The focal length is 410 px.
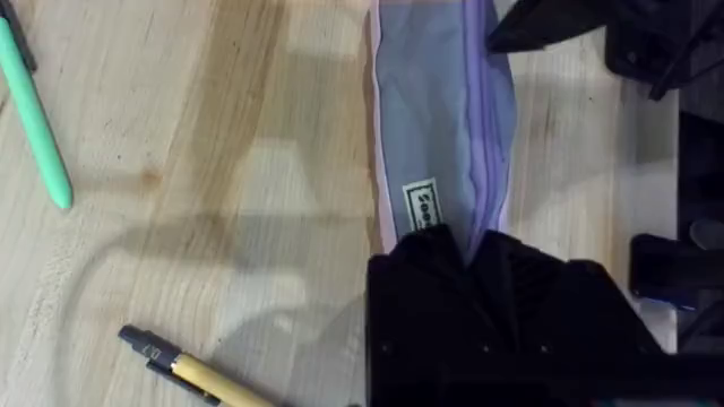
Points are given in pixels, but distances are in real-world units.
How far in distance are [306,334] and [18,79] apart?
21.2cm

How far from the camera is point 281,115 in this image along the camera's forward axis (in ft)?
0.85

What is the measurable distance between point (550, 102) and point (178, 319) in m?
0.29

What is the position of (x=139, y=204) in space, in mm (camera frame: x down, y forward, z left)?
(-2, 234, 124)

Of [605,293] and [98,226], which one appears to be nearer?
[605,293]

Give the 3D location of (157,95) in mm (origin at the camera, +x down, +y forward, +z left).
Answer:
(-67, 246, 120)

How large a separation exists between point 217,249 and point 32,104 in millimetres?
127

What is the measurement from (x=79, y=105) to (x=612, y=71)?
36.9cm

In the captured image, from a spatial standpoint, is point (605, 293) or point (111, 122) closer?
point (605, 293)

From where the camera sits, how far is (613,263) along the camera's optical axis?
291 millimetres

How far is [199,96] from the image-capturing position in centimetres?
25.1

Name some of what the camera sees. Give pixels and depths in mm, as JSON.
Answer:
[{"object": "yellow pen", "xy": [199, 377], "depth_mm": 218}]

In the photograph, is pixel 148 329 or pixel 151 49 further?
pixel 151 49

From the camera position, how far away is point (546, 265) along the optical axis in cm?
14.3

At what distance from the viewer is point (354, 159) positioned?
265 mm

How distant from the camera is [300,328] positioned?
24.1cm

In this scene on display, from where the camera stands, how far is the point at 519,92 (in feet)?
0.98

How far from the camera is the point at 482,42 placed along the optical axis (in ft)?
0.59
